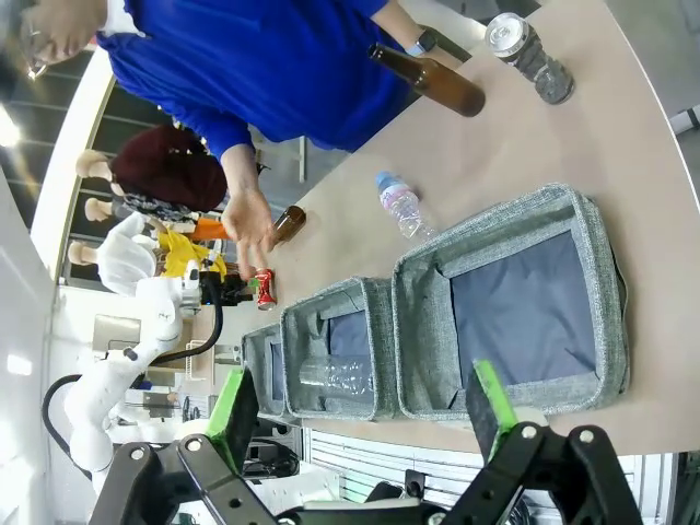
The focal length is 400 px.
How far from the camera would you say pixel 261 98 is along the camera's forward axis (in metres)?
0.69

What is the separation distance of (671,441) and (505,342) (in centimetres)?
24.2

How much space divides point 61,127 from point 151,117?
1.61m

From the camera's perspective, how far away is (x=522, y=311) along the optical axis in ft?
1.48

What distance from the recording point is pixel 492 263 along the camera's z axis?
1.633 feet

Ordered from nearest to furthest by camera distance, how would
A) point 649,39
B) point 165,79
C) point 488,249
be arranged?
point 488,249
point 165,79
point 649,39

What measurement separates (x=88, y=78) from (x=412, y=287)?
7.22m

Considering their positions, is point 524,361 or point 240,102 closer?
point 524,361

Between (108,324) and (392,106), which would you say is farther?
(108,324)

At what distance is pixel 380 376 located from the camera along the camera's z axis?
55.2 centimetres

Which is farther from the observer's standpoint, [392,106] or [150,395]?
[150,395]

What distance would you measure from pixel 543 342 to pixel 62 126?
683.0cm

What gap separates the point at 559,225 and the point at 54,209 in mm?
6289

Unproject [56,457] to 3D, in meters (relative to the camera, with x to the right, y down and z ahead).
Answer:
(-3.909, 2.493, 3.775)

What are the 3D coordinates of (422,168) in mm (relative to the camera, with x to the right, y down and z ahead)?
(122, -172, 652)

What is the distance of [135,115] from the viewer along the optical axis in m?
5.65

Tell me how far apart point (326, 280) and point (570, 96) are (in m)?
0.62

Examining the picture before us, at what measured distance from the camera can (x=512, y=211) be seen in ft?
1.33

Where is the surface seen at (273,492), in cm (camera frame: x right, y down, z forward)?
(-20.6, 59.8, 93.4)

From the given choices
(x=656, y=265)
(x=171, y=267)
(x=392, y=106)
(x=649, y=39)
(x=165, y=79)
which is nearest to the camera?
(x=656, y=265)

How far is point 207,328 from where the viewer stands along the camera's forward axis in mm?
2372

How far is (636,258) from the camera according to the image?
1.111 ft

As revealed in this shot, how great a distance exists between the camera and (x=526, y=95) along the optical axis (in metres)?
0.48
